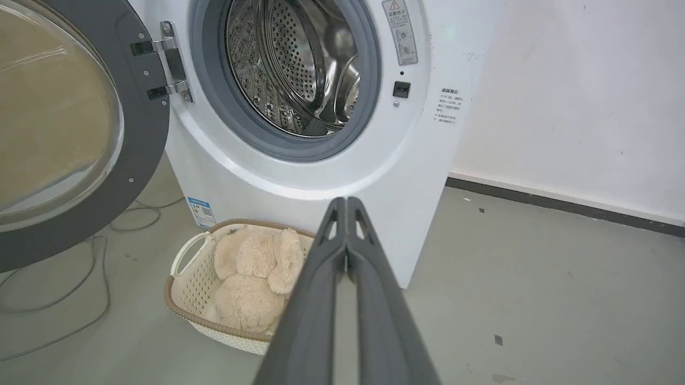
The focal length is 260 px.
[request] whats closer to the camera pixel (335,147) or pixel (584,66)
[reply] pixel (335,147)
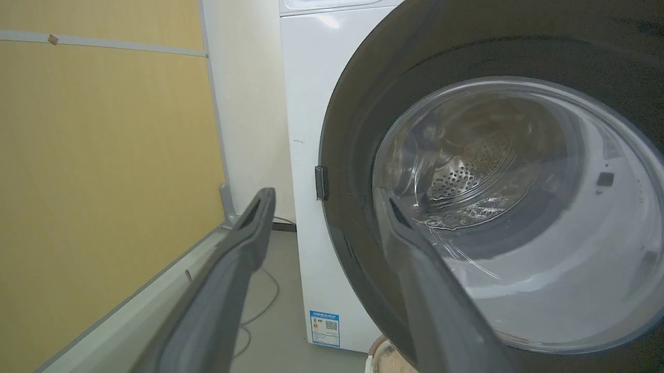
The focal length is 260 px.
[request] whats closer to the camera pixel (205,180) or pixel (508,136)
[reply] pixel (508,136)
